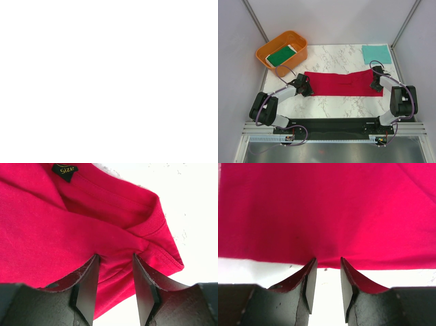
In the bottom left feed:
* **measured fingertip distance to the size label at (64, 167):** 0.094 m.
